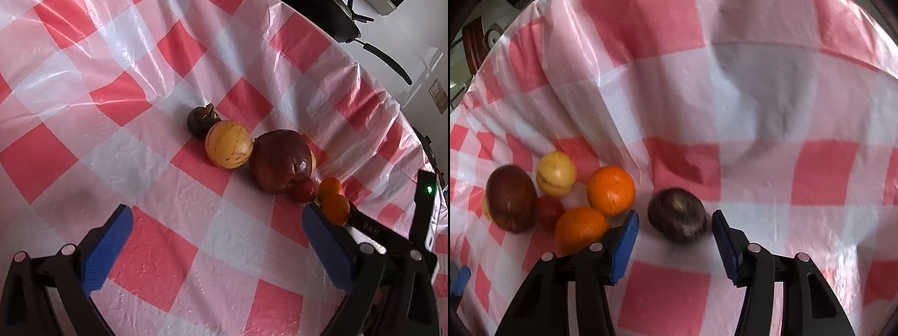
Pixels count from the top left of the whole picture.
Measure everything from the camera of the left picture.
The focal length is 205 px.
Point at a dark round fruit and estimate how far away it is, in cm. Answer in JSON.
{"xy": [200, 122], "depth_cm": 21.3}
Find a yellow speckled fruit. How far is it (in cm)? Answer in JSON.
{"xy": [228, 145], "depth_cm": 17.9}
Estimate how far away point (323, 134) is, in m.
0.245
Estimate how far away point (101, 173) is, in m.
0.134
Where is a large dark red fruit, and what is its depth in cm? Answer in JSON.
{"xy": [281, 160], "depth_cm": 18.3}
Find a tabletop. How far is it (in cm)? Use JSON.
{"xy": [52, 70], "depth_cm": 11.4}
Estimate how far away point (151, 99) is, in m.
0.220
